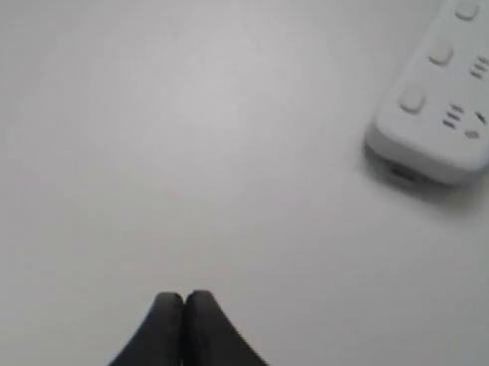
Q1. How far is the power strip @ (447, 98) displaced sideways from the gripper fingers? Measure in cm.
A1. right by 16.1 cm

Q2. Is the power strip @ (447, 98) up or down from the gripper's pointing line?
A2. up

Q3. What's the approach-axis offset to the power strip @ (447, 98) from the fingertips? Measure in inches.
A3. 8.2 in

